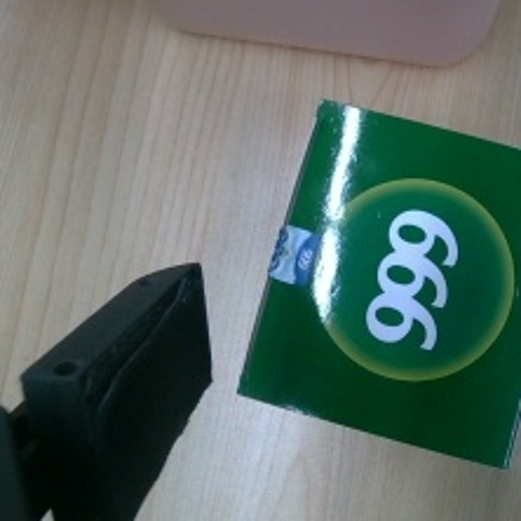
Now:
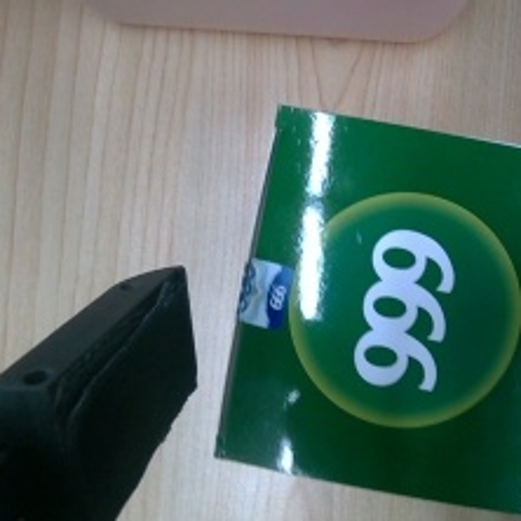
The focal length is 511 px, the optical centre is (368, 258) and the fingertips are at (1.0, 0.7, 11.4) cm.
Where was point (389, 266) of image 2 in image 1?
[403, 240]
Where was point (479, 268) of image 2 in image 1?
[480, 249]
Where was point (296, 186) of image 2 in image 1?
[329, 167]
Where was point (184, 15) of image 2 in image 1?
[238, 26]
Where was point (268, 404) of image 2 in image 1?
[288, 351]
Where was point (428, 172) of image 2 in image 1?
[442, 164]
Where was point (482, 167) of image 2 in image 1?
[488, 163]
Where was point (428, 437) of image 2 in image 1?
[425, 391]
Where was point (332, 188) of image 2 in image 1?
[359, 171]
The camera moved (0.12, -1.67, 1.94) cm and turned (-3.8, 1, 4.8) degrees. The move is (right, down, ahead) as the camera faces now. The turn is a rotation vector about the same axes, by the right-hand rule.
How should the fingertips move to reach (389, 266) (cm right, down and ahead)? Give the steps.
Same point in image 1: (403, 240)
Lens distortion: small
Corrected for the turn = (403, 240) rotated by (3.8, -1, -4.8) degrees = (391, 204)
Shift in y = 204 - 266 = -62 px
Pixels from centre = 204 - 258 = -54 px
Depth = (focal length · move down - pixels from centre · move ahead) / shift = (511 · (-1.67) - (-54) · 1.94) / (-62) = (-853.37 - (-104.76)) / (-62) = -748.61 / (-62) = 12.1 cm
Right of the camera = (x - centre x) · depth / focal length = (389 - 368) · 12.1 / 511 = 0.5 cm
Down from the camera = (y - centre y) · depth / focal length = (266 - 258) · 12.1 / 511 = 0.2 cm
From the fingertips = (right, down, depth) - fingertips = (0.5, 0.2, 12.1) - (1.0, 0.7, 11.4) = (-0.5, -0.5, 0.7) cm
Would the fingertips close on that exact spot? maybe
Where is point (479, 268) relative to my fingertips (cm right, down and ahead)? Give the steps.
Same point in image 1: (480, 249)
Lens distortion: small
Corrected for the turn = (480, 249) rotated by (3.8, -1, -4.8) degrees = (469, 206)
Shift in y = 206 - 268 = -62 px
Pixels from centre = 206 - 258 = -52 px
Depth = (focal length · move down - pixels from centre · move ahead) / shift = (511 · (-1.67) - (-52) · 1.94) / (-62) = (-853.37 - (-100.88)) / (-62) = -752.49 / (-62) = 12.1 cm
Right of the camera = (x - centre x) · depth / focal length = (479 - 368) · 12.1 / 511 = 2.6 cm
Down from the camera = (y - centre y) · depth / focal length = (268 - 258) · 12.1 / 511 = 0.2 cm
From the fingertips = (right, down, depth) - fingertips = (2.6, 0.2, 12.1) - (1.0, 0.7, 11.4) = (1.6, -0.5, 0.7) cm
Would the fingertips close on that exact spot? maybe
